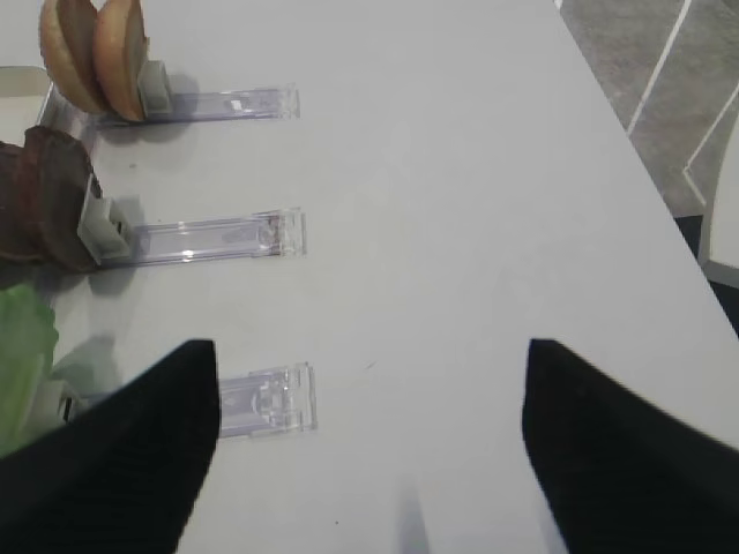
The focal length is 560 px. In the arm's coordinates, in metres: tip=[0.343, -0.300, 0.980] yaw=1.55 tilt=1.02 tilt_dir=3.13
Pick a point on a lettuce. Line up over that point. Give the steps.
Lettuce: at (22, 358)
Going straight down, the gripper lands at: (374, 552)
Gap right in the image ≈ -0.171 m
Gap up in the image ≈ 0.075 m
Image right, in the arm's axes = (cos(yaw), sin(yaw)) = (cos(1.55), sin(1.55)) = (0.021, 1.000)
Image up, in the arm's axes = (-sin(yaw), cos(yaw)) = (-1.000, 0.021)
Move = gap right × image right + gap up × image up = -0.171 × (0.021, 1.000) + 0.075 × (-1.000, 0.021) = (-0.079, -0.169) m
New position = tip + move = (0.343, -0.300) + (-0.079, -0.169) = (0.264, -0.469) m
Length of the move = √((-0.079)² + (-0.169)²) = 0.187 m
Lined up already (within 0.02 m)? 0.187 ≥ 0.02, so no
